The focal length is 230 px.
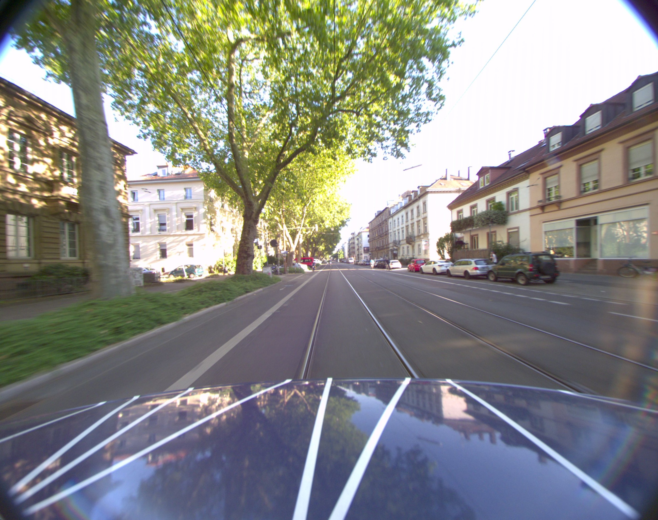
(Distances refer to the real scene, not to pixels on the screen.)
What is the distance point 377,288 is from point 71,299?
49.7 feet

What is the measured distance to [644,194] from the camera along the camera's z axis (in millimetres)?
11879

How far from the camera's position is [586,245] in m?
15.4

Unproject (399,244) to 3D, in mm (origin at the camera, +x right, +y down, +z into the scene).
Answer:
(15516, -4102, 51815)

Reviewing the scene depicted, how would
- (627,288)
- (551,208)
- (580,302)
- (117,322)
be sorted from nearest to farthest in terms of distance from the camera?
(117,322), (580,302), (627,288), (551,208)

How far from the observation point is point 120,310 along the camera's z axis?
18.6ft

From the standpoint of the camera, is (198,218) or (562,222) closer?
(562,222)

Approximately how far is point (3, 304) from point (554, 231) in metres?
31.7

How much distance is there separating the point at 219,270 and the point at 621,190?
35.3 meters

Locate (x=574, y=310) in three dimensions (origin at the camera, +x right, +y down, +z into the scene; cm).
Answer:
(770, 150, 728)

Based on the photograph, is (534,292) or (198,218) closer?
(534,292)

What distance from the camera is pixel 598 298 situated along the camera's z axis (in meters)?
9.03

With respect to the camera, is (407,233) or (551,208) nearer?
(551,208)

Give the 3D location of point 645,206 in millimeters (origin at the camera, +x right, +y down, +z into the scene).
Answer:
(16254, -2903, 11923)

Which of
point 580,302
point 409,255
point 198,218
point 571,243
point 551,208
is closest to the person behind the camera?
point 580,302

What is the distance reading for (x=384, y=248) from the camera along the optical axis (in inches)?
2547

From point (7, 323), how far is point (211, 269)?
24.7 metres

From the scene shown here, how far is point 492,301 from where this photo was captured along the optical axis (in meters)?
8.81

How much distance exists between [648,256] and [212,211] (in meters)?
38.6

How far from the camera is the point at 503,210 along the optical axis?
21.3 metres

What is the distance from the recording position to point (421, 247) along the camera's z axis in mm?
40467

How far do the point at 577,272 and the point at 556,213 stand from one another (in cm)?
430

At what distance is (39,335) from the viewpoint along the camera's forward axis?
3.82m
